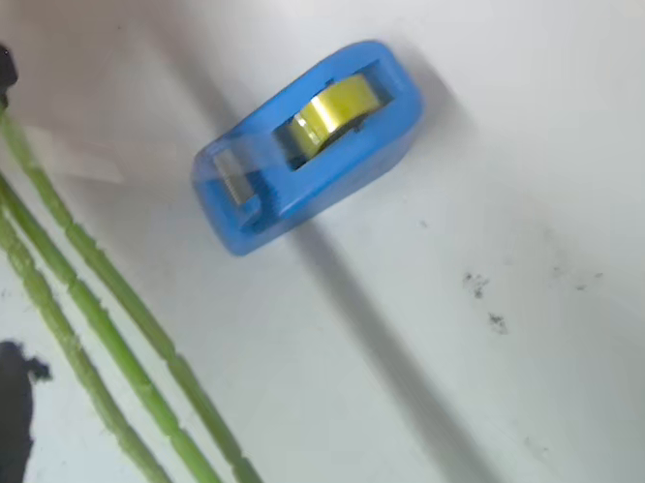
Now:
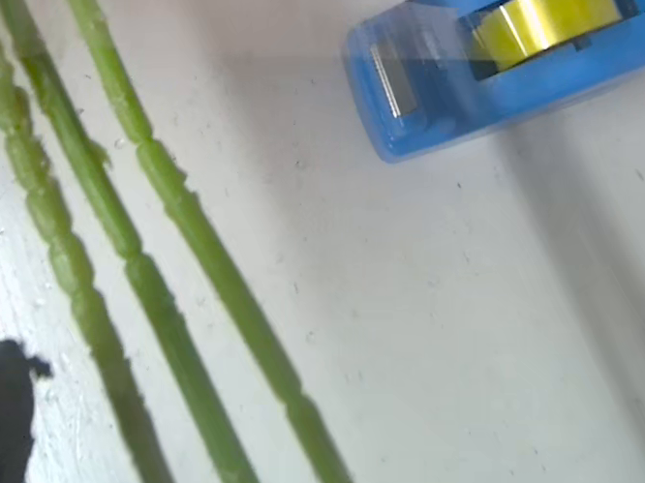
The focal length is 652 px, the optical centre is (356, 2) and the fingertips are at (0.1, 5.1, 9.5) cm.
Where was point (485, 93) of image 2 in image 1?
[299, 180]
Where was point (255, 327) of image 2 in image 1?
[171, 356]
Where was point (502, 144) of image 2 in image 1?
[320, 224]
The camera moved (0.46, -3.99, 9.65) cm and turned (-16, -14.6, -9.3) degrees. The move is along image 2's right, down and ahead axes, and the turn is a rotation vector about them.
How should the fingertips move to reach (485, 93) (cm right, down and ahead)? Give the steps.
In image 1: (299, 180)
Lens distortion: small, but non-square pixels can throw off triangulation
Estimated depth ≈ 23.3 cm
Right of the camera ≈ 4.6 cm
Down from the camera ≈ 3.0 cm
From the fingertips = (right, down, depth) - fingertips = (4.6, 3.0, 23.3) - (0.1, 5.1, 9.5) = (4.5, -2.1, 13.8) cm
Between the fingers? no
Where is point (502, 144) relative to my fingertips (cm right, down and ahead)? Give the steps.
In image 1: (320, 224)
Lens distortion: small, but non-square pixels can throw off triangulation
Estimated depth ≈ 26.3 cm
Right of the camera ≈ 5.9 cm
Down from the camera ≈ 5.4 cm
From the fingertips = (right, down, depth) - fingertips = (5.9, 5.4, 26.3) - (0.1, 5.1, 9.5) = (5.8, 0.3, 16.8) cm
Between the fingers? no
